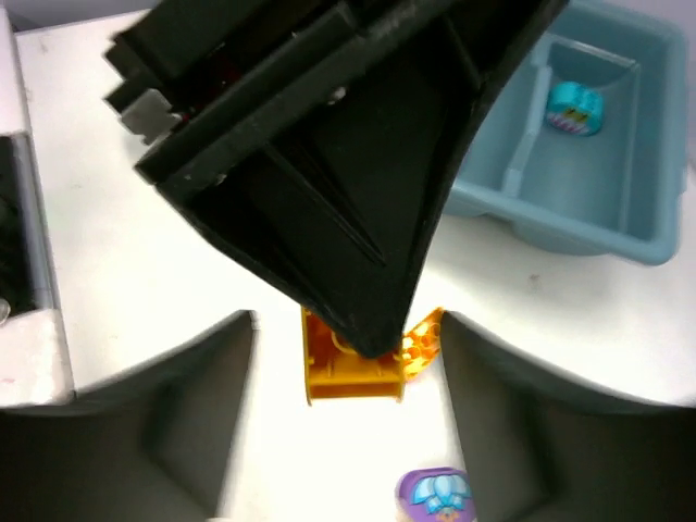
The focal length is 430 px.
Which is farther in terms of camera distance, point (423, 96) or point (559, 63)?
point (559, 63)

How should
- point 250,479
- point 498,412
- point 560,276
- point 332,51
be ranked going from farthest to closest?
point 560,276
point 250,479
point 498,412
point 332,51

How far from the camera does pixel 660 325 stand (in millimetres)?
427

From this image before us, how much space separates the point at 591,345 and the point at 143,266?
43.8 cm

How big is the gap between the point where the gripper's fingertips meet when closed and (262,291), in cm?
26.8

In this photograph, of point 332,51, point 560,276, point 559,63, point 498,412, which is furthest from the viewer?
point 559,63

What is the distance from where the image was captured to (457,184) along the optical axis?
35.7 centimetres

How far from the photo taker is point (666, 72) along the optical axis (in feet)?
1.43

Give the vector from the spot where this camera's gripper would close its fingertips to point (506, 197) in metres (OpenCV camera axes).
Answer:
(0.135, -0.072, 0.207)

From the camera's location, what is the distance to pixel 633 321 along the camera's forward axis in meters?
0.43

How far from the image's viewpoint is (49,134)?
0.45 meters

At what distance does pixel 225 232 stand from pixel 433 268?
0.36 metres

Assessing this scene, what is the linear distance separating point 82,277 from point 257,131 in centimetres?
39.7

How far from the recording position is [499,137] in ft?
1.56

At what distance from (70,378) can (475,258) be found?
0.39 metres

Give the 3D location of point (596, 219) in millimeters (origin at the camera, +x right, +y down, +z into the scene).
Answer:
(254, -40, 428)

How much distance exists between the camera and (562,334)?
0.41 meters

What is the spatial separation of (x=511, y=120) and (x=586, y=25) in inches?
5.27

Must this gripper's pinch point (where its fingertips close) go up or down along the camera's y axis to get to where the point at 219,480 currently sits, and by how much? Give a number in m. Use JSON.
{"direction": "down", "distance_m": 0.043}

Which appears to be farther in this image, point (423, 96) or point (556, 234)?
point (556, 234)

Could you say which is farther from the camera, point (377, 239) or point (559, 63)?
point (559, 63)

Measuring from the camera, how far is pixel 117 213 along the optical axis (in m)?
0.42

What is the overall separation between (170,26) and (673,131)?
1.574 ft

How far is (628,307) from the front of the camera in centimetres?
43.1

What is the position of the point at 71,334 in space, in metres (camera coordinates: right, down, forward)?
(-0.243, 0.067, 0.377)

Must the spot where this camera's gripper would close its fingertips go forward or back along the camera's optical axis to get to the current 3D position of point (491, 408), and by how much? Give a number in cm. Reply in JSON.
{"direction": "back", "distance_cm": 4.9}

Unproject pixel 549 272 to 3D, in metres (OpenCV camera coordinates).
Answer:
(0.211, 0.014, 0.439)
